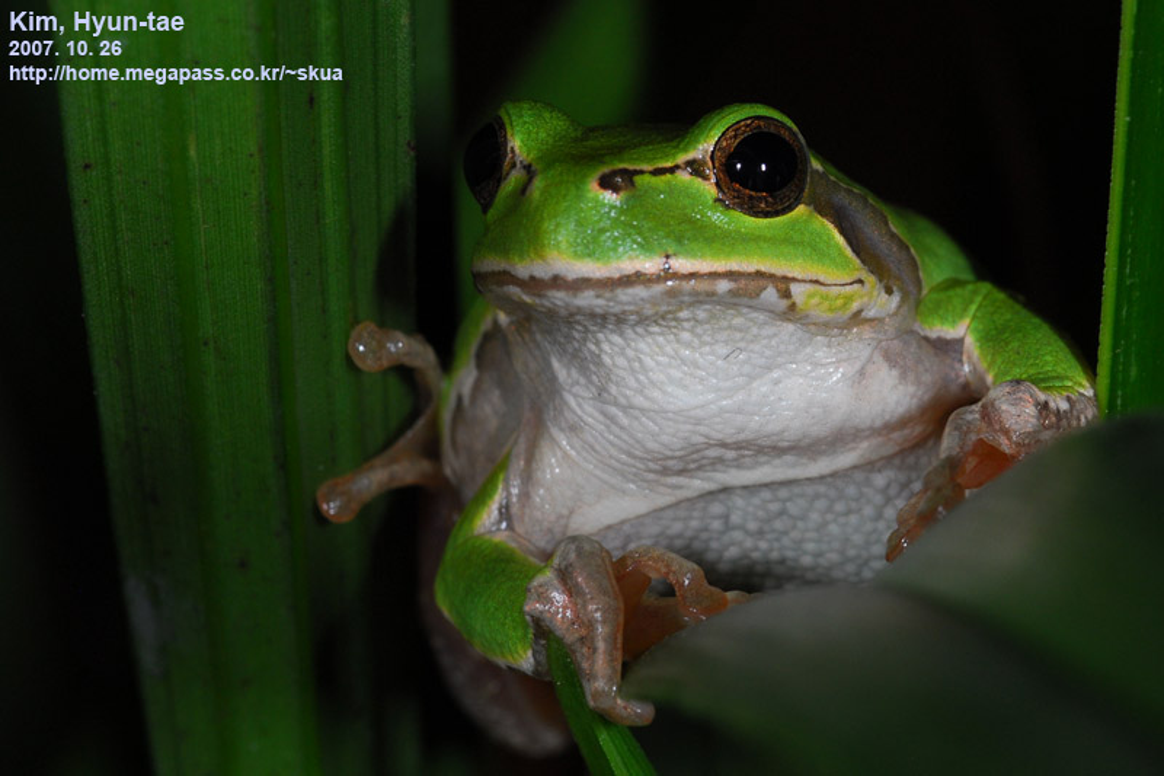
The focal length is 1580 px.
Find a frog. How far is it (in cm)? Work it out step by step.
Pixel: (696, 388)
Opposite edges: (317, 498), (1016, 300)
Size in the image = sqrt((1016 - 317)^2 + (498 - 300)^2) = 727 px
Real size ≈ 2.1 cm
Distance from the camera = focal length * real size / size in the image = 1580 * 2.1 / 727 = 4.6 cm
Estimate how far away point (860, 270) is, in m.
0.04
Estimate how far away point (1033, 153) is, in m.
0.06
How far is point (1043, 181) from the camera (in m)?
0.06
